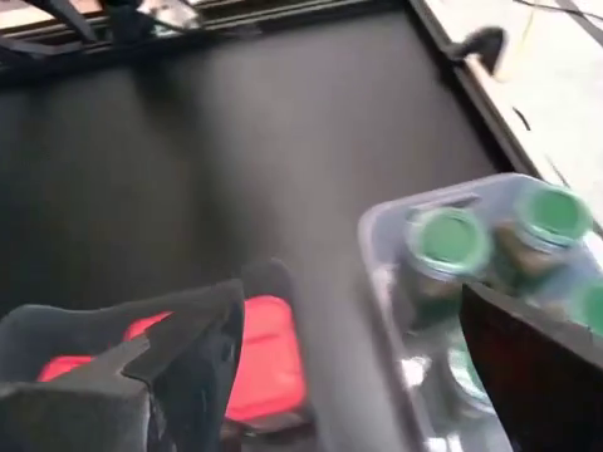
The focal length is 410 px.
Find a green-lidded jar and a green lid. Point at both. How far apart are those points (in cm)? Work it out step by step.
Green-lidded jar: at (450, 244), depth ≈ 23.8 cm
Green lid: at (555, 219), depth ≈ 24.1 cm
Difference across the image ≈ 6.6 cm
Depth difference = 24.1 − 23.8 = 0.3 cm
Total distance = √(difference across the image² + depth difference²) = √(6.6² + 0.3²) = 6.6 cm
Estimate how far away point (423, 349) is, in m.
0.313
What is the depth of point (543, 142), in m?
0.436
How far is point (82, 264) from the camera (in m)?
0.386
